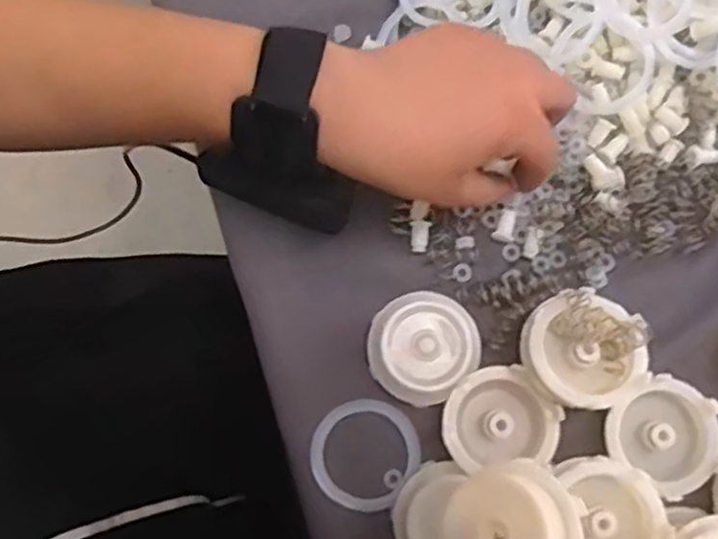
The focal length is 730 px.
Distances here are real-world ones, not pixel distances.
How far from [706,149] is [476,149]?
15.8 cm

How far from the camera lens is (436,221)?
37.8cm

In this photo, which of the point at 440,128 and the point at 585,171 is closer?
the point at 440,128

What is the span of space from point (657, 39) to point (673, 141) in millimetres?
54

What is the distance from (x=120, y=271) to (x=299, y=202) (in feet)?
0.805

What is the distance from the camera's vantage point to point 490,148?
302 mm

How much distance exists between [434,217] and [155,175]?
832 mm

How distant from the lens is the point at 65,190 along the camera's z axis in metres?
1.211

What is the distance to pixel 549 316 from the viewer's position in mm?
347

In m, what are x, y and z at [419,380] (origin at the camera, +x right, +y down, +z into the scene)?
(0.029, 0.053, 0.351)

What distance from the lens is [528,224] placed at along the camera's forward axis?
15.05 inches

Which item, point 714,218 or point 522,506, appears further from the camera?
point 714,218

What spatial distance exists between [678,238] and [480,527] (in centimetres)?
19.6

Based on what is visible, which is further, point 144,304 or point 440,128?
point 144,304

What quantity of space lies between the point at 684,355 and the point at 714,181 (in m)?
0.092

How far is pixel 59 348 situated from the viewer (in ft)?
1.487

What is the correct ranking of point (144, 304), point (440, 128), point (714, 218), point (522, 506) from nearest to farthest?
point (522, 506)
point (440, 128)
point (714, 218)
point (144, 304)

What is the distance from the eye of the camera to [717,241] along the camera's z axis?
0.377 m

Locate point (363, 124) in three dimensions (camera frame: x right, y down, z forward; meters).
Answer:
(0.002, -0.057, 0.291)

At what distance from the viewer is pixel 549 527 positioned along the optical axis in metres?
0.254

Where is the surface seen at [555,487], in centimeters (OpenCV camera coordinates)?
(7.2, 8.0, 26.8)

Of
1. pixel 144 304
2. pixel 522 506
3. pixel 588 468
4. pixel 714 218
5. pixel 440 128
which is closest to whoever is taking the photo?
pixel 522 506

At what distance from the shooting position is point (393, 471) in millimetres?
358
